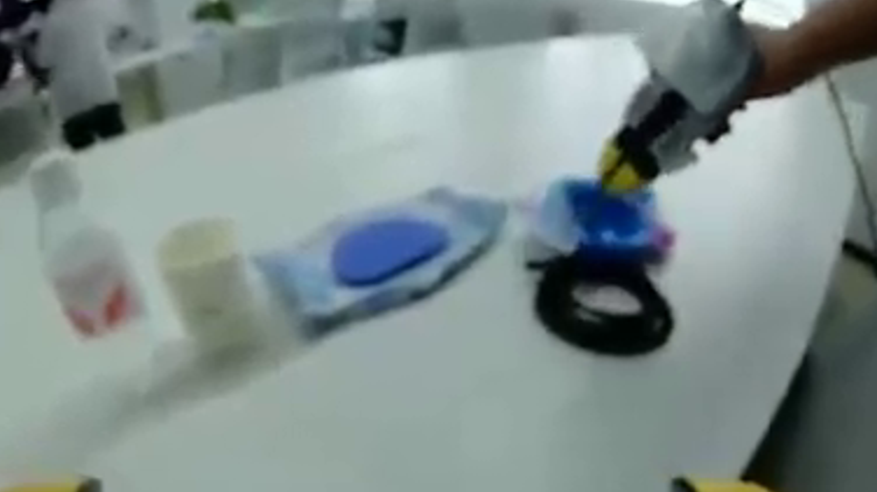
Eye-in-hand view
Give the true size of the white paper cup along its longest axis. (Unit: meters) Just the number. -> 0.099
